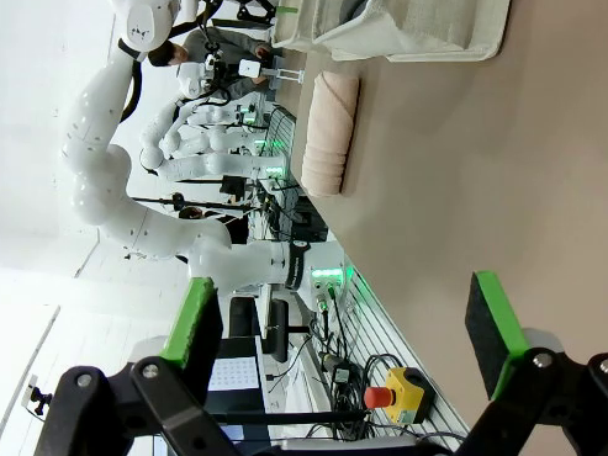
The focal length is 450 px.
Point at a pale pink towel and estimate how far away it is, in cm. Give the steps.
Pixel: (328, 134)
Edges: (321, 196), (338, 73)
Apparent size = sqrt((338 - 321)^2 + (196 - 73)^2) = 124 px
Real size: about 21.1 cm
Depth = focal length * real size / apparent size = 450 * 21.1 / 124 = 76.6 cm
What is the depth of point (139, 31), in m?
0.688
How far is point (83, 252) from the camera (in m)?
4.397
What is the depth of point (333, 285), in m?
1.133
